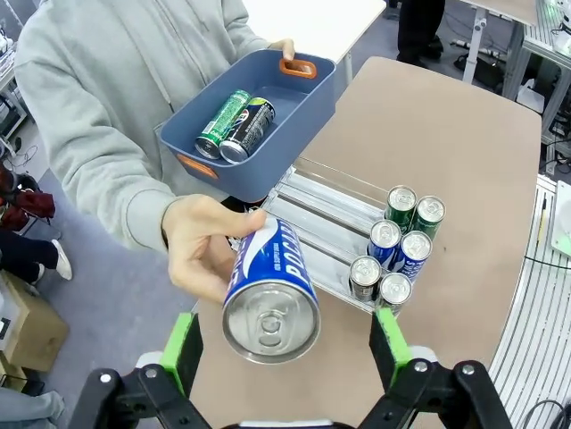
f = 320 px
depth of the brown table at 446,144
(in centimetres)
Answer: Roughly 73.9 cm.
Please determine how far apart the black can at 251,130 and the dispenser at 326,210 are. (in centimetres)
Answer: Roughly 28.6 cm.
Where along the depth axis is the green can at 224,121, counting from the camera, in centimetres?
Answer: Roughly 51.1 cm.
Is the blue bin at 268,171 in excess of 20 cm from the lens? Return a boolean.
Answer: True
